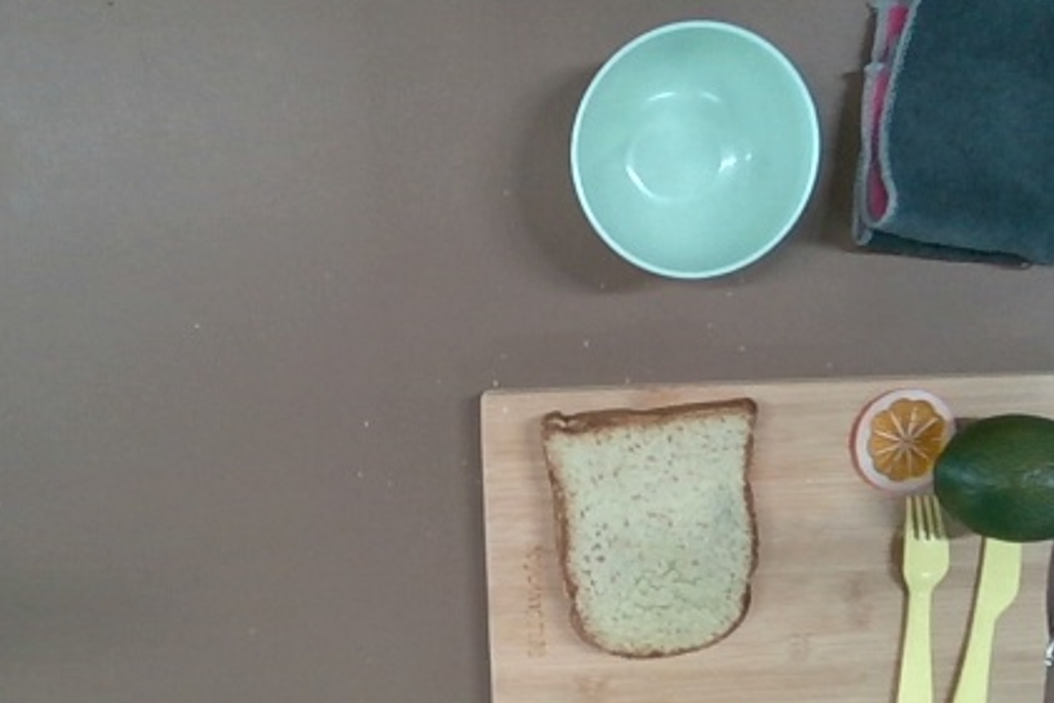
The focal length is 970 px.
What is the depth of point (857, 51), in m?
0.504
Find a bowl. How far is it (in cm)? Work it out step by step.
Pixel: (697, 121)
Endpoints: (694, 21), (694, 276)
Size in the image = 276 - 21 = 255 px
Real size ≈ 12.0 cm
Depth = focal length × real size / size in the image = 970 × 12.0 / 255 = 45.6 cm
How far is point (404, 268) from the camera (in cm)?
52.4
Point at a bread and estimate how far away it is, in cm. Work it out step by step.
Pixel: (647, 484)
Endpoints: (647, 411), (667, 653)
Size in the image = √((667 - 647)² + (653 - 411)²) = 243 px
Real size ≈ 14.3 cm
Depth = focal length × real size / size in the image = 970 × 14.3 / 243 = 57.1 cm
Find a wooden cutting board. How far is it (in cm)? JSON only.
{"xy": [792, 691], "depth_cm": 56.8}
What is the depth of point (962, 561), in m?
0.548
